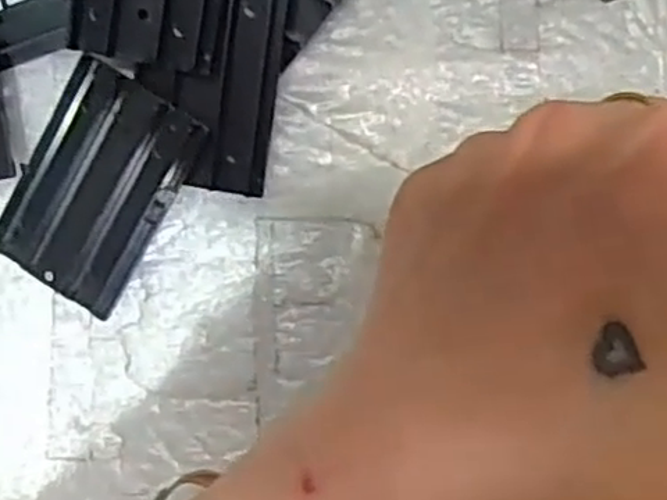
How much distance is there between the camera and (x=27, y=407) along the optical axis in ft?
0.741

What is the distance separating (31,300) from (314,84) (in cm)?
8.9

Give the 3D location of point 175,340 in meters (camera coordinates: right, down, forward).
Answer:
(-0.039, 0.022, 0.224)

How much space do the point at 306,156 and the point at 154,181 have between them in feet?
0.121

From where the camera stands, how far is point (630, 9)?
0.705 ft

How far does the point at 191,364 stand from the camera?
22.3cm

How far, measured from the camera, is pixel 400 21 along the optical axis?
8.54 inches

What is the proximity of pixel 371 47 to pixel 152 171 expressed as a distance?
6.1 cm

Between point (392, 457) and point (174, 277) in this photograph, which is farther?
point (174, 277)

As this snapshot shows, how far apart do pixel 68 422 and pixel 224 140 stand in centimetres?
8.1

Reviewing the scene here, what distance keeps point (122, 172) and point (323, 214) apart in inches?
1.94

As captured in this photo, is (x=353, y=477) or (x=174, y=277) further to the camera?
(x=174, y=277)

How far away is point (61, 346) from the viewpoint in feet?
0.743

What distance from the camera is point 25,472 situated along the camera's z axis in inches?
8.91

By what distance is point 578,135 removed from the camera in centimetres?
15.9

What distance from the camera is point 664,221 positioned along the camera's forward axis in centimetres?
14.6

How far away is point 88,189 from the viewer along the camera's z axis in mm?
214

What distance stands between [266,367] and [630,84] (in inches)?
4.38

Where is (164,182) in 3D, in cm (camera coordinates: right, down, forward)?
(-4.0, -1.6, 21.3)

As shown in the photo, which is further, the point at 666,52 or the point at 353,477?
the point at 666,52

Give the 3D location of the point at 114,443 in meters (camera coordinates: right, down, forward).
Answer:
(-0.054, 0.048, 0.226)
